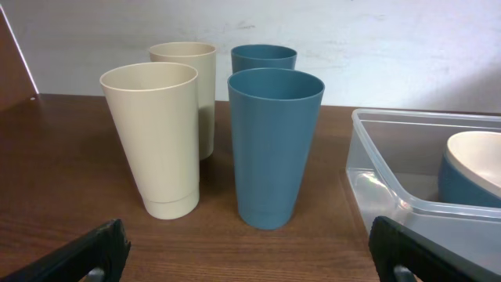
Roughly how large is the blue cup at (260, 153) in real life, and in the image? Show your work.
Actual span ≈ 17.8 cm
Edges: (245, 221), (279, 69)
Span in the image = √((279 − 245)² + (221 − 69)²) = 156 px
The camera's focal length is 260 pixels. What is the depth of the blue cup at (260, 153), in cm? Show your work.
Distance = focal length × actual span ÷ span in the image = 260 × 17.8 ÷ 156 = 29.7 cm
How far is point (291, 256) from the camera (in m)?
0.269
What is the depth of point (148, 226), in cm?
29.6
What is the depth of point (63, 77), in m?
0.619
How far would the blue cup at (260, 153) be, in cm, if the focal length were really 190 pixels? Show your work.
Distance = focal length × actual span ÷ span in the image = 190 × 17.8 ÷ 156 = 21.7 cm
